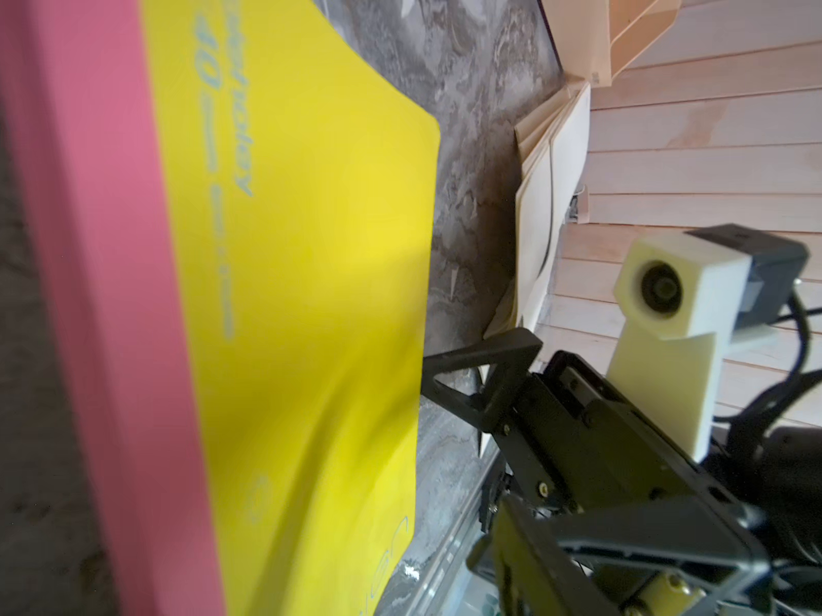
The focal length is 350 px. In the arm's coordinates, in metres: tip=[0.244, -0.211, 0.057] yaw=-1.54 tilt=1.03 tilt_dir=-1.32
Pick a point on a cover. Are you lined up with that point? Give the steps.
Cover: pixel (306, 267)
Where the gripper would land if lowered vertically: (301, 463)
Gap right in the image ≈ 0.002 m
Gap up in the image ≈ 0.060 m
Image right, in the arm's axes = (cos(yaw), sin(yaw)) = (cos(-1.54), sin(-1.54)) = (0.031, -1.000)
Image up, in the arm's axes = (-sin(yaw), cos(yaw)) = (1.000, 0.031)
Move = gap right * image right + gap up * image up = 0.002 * (0.031, -1.000) + 0.060 * (1.000, 0.031) = (0.060, 0.000) m
Goal = tip + move = (0.244, -0.211) + (0.060, 0.000) = (0.304, -0.211) m
Length of the move = sqrt(0.060^2 + 0.000^2) = 0.060 m
Lined up (within 0.02 m)? 0.060 >= 0.02, so no
